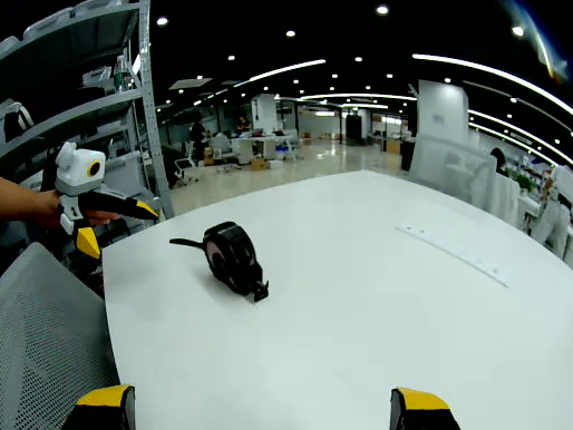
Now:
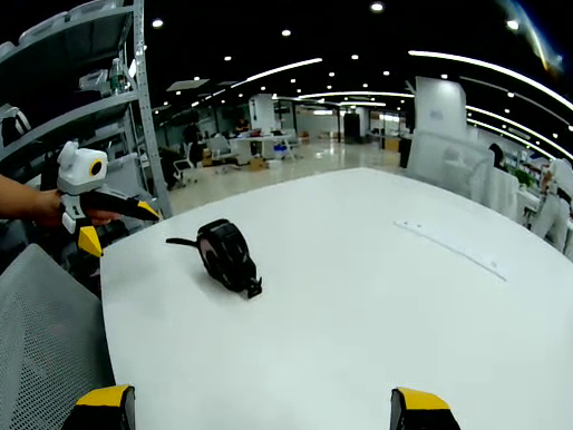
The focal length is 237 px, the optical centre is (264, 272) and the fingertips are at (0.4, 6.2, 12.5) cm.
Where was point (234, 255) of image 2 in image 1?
[241, 258]
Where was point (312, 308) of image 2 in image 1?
[317, 311]
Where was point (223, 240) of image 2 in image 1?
[231, 242]
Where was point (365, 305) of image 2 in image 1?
[368, 310]
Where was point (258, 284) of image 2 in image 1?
[264, 288]
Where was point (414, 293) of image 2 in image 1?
[416, 298]
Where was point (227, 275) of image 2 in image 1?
[234, 278]
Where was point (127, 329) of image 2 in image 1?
[129, 330]
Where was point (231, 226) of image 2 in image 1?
[238, 229]
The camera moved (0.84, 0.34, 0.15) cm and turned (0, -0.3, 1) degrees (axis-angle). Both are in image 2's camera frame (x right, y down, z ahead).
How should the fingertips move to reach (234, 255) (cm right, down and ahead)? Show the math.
In image 1: (241, 258)
Lens distortion: small
Corrected for the turn = (241, 258) rotated by (0, 0.3, -1) degrees = (242, 258)
Parallax in x = 242 − 234 = 8 px, too small to triangulate
Depth by eye ≈ 30.4 cm
Right of the camera = (x − centre x) × depth ÷ focal length = (234 − 264) × 30.4 ÷ 237 = -3.8 cm
Down from the camera = (y − centre y) × depth ÷ focal length = (255 − 272) × 30.4 ÷ 237 = -2.2 cm
Offset = (right, down, depth) − fingertips = (-3.8, -2.2, 30.4) − (0.4, 6.2, 12.5) = (-4.2, -8.4, 17.9) cm
Would the fingertips close on that exact spot? no
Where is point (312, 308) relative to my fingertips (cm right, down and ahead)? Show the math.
In image 1: (317, 311)
Lens distortion: small
Corrected for the turn = (317, 311) rotated by (0, 0.3, -1) degrees = (319, 310)
Parallax in x = 319 − 312 = 7 px, too small to triangulate
Depth by eye ≈ 27.1 cm
Right of the camera = (x − centre x) × depth ÷ focal length = (312 − 264) × 27.1 ÷ 237 = 5.5 cm
Down from the camera = (y − centre y) × depth ÷ focal length = (308 − 272) × 27.1 ÷ 237 = 4.1 cm
Offset = (right, down, depth) − fingertips = (5.5, 4.1, 27.1) − (0.4, 6.2, 12.5) = (5.1, -2.1, 14.6) cm
Would the fingertips close on that exact spot? no
